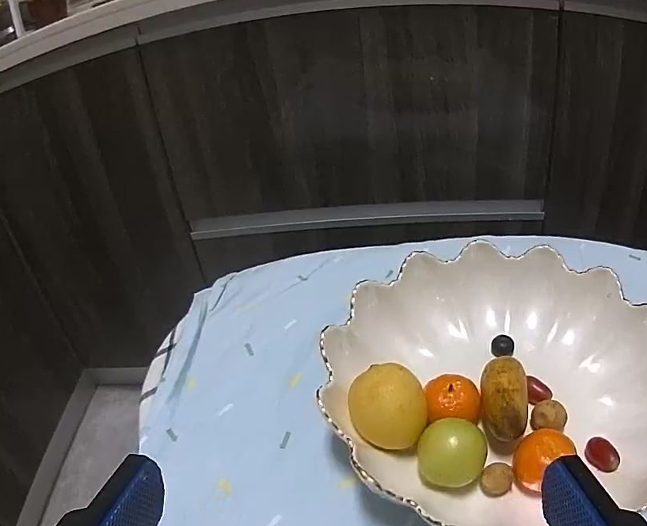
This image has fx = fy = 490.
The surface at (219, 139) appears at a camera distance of 702 mm.
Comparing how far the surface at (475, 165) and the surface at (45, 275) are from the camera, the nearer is the surface at (475, 165).
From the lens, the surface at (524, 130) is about 653 mm away.
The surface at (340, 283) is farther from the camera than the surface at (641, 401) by 209 mm.
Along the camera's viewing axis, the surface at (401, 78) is 630 mm out.
